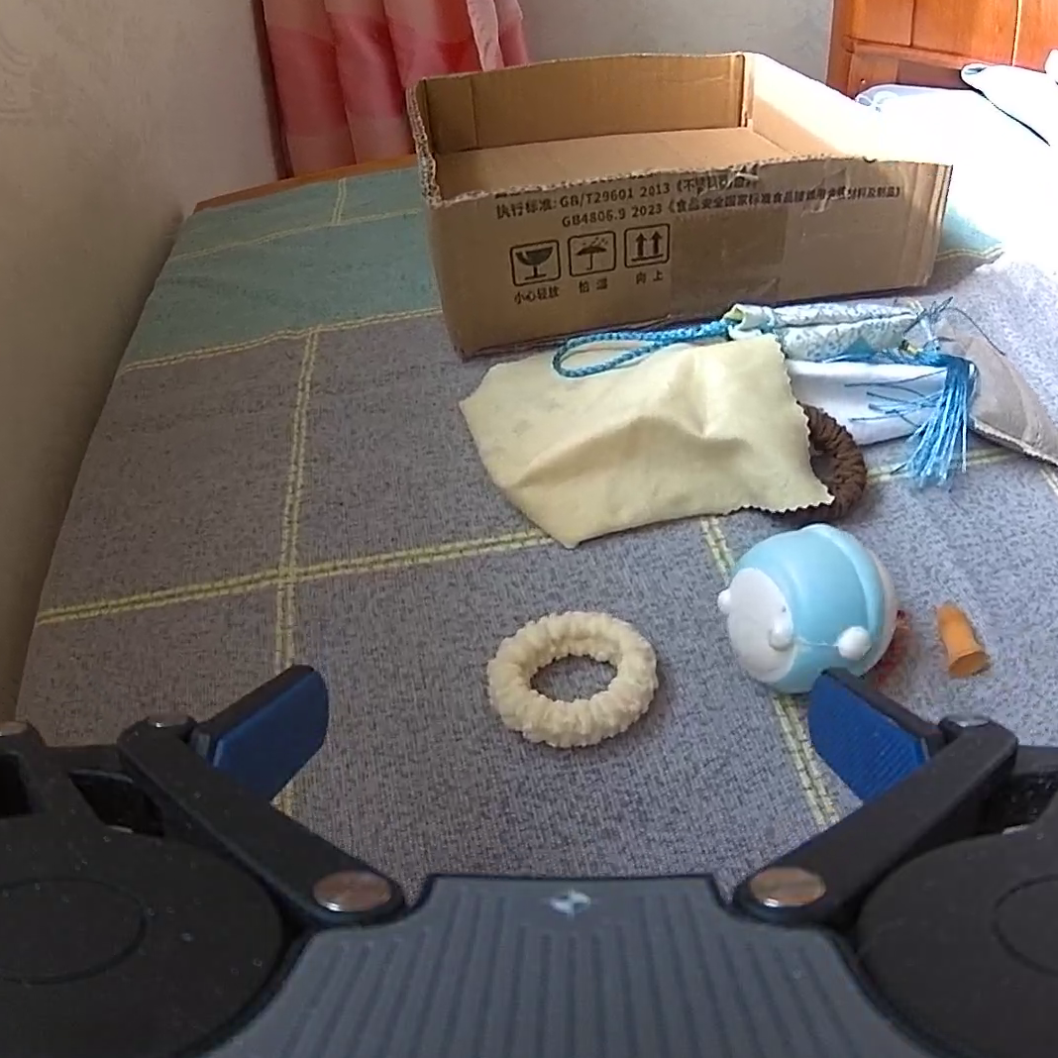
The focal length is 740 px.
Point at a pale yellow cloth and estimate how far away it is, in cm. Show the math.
Location: (695, 430)
Endpoints: (483, 462), (800, 408)
Size in pixels = √((800 - 483)² + (462 - 408)²) = 322 px
Real size ≈ 11.3 cm
Depth = focal length · real size / size in pixels = 740 · 11.3 / 322 = 26.0 cm
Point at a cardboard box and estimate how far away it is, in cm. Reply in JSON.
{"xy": [590, 193], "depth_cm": 27.3}
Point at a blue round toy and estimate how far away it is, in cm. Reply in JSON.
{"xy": [805, 604], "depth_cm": 17.7}
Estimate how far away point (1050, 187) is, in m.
0.763
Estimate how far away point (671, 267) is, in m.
0.307
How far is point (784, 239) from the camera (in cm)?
30.8
